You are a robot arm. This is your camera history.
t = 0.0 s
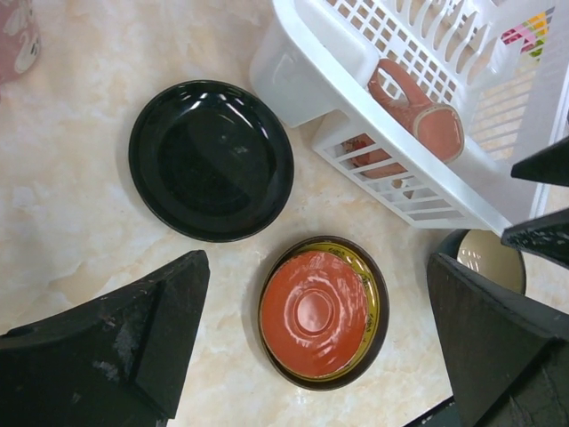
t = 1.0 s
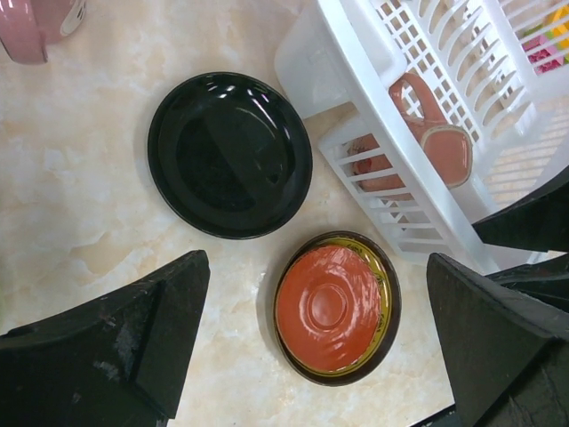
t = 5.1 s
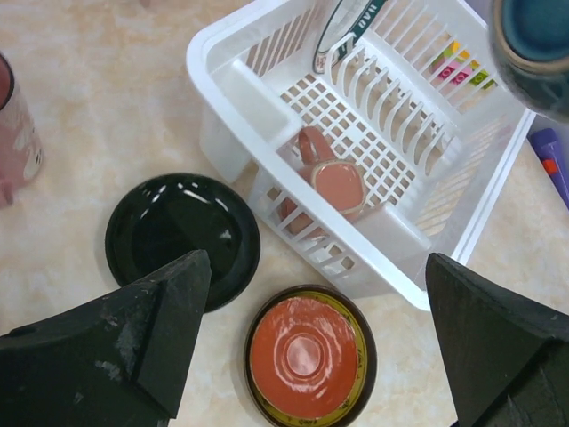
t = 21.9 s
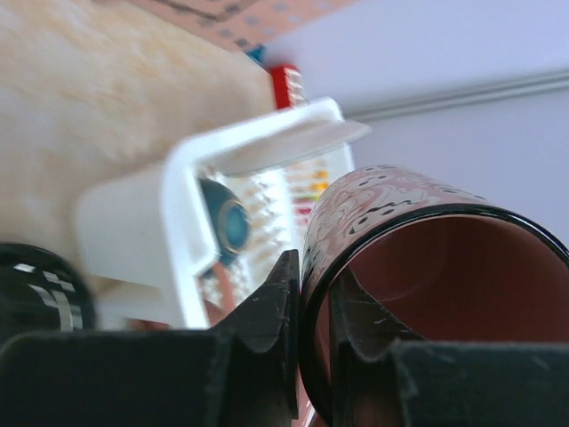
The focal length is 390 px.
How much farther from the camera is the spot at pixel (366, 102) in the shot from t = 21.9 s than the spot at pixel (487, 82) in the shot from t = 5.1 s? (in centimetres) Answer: 35.5 cm
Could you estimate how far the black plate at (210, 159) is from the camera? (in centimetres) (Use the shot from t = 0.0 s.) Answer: roughly 36.1 cm
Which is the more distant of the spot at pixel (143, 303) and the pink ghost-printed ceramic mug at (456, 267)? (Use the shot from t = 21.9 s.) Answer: the spot at pixel (143, 303)
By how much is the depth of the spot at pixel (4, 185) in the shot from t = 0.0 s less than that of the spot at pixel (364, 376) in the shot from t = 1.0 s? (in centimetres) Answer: 7.7 cm
